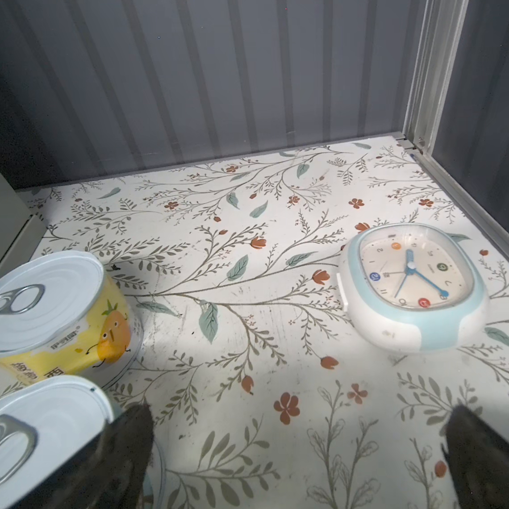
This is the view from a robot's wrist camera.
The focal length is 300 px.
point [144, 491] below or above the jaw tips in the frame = below
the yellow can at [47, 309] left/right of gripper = left
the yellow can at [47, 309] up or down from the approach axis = down
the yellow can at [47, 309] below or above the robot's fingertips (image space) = above
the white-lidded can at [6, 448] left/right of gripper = left
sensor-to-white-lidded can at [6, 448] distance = 0.129 meters
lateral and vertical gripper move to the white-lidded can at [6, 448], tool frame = 0.124 meters to the left / 0.042 meters down
